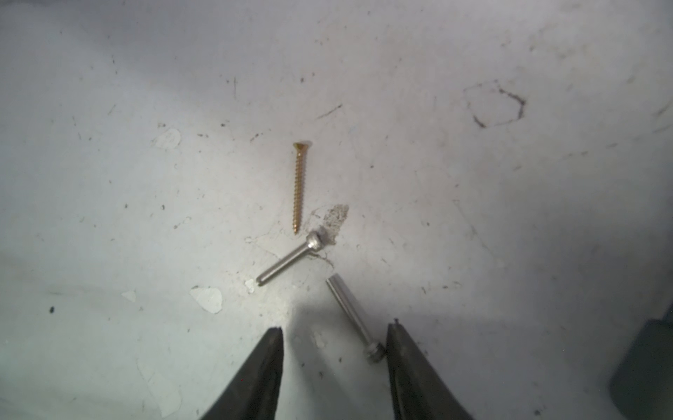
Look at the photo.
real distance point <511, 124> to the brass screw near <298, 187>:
9.5 cm
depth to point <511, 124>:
10.0 cm
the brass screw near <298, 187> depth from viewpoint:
11.1 cm
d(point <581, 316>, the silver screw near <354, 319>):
8.4 cm
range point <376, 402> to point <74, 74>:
24.5 cm
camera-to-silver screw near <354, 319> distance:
10.1 cm
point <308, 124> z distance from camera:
11.7 cm
